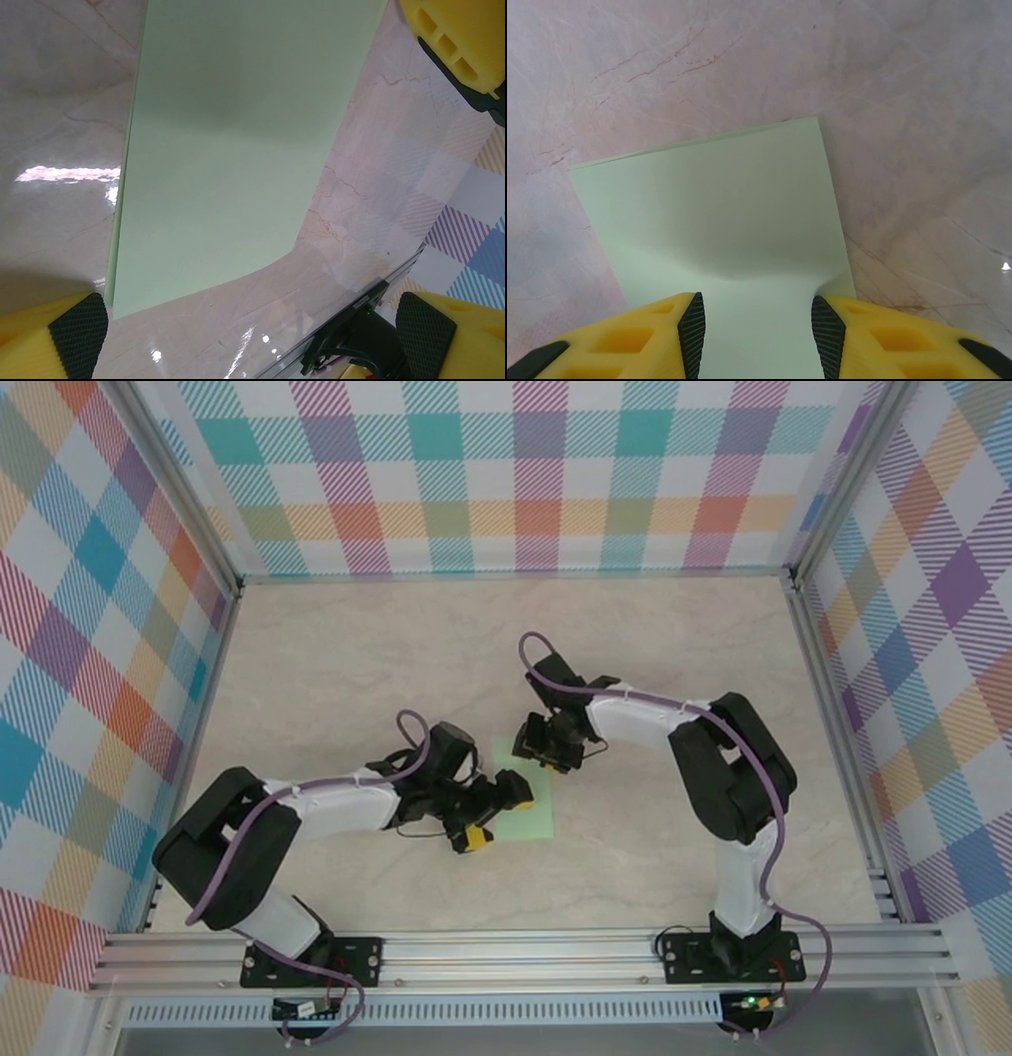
how much do i slide the jaws over and up or down so they're lined up on the sheet located at [236, 143]
Answer:
4 millimetres left, 41 millimetres up
Estimate how far from the lens the sheet located at [236, 143] is.
Answer:
102 millimetres
